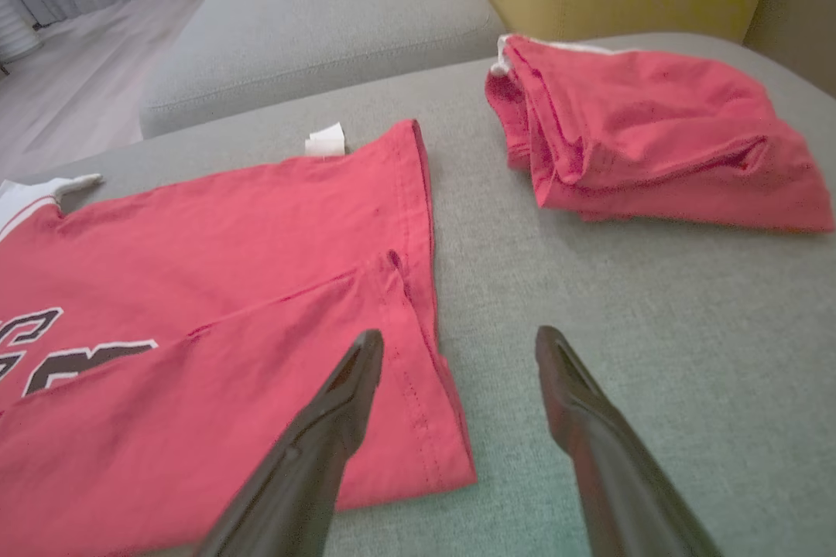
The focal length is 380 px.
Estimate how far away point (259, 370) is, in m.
0.171
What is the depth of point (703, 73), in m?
0.224
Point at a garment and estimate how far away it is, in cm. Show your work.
Location: (647, 134)
Opposite edges: (501, 122), (812, 157)
Span in the image = sqrt((812 - 501)^2 + (157 - 122)^2) = 313 px
Physical span: about 15.5 cm
Distance = focal length * physical span / span in the image = 380 * 15.5 / 313 = 18.8 cm
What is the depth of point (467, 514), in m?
0.142
